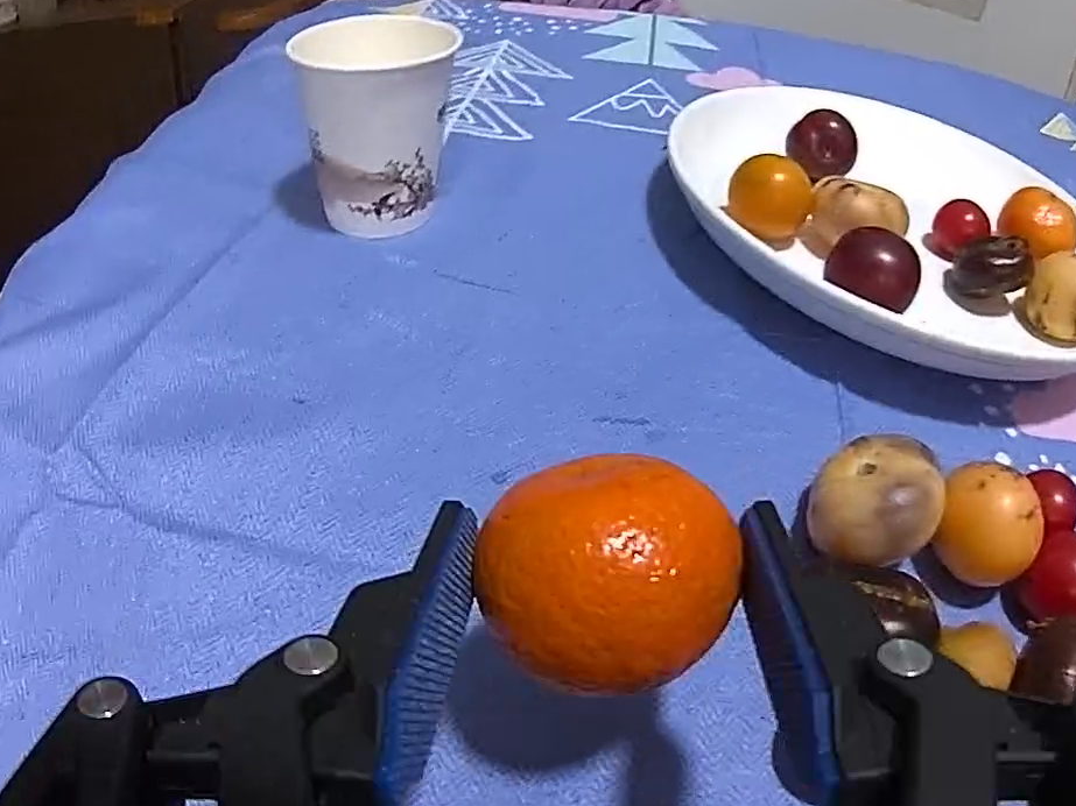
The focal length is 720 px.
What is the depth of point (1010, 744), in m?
0.063
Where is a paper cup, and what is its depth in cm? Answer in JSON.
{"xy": [372, 73], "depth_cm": 24.5}
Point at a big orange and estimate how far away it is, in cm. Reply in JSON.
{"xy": [605, 563], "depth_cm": 10.1}
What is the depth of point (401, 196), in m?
0.293
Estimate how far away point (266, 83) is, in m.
0.413
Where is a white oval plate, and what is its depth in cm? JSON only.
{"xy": [916, 157], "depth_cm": 40.9}
